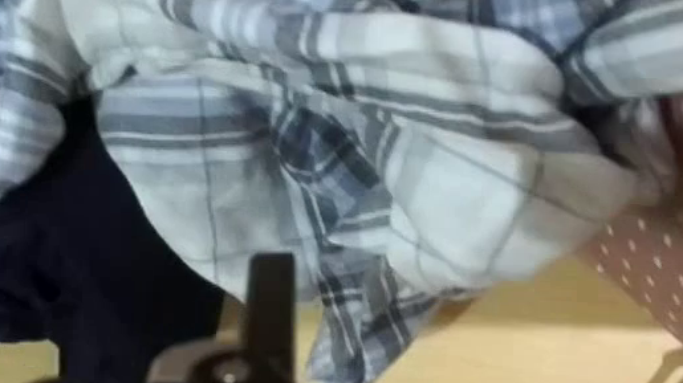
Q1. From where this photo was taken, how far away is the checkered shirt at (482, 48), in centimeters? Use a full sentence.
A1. The distance from the camera to the checkered shirt at (482, 48) is 26.5 cm.

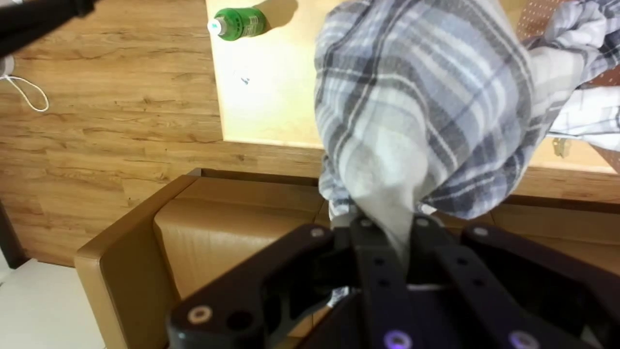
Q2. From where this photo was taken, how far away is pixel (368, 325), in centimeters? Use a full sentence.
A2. The distance from the camera to pixel (368, 325) is 7.3 cm.

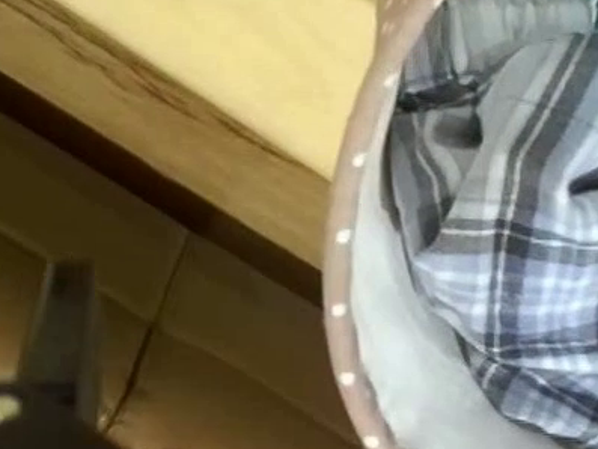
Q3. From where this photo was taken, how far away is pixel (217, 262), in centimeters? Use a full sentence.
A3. The distance from the camera to pixel (217, 262) is 121.1 cm.

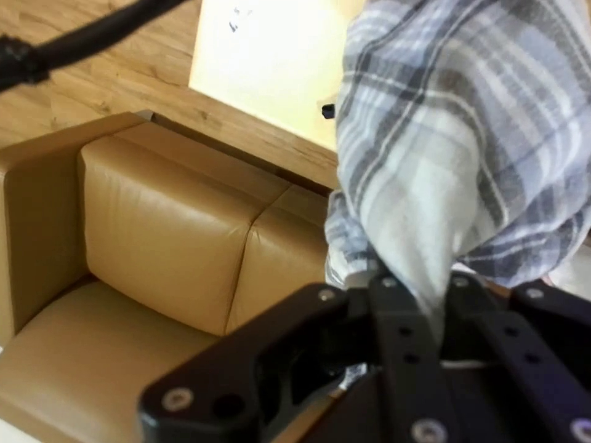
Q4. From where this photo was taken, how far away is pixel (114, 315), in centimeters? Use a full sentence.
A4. The distance from the camera to pixel (114, 315) is 154.0 cm.

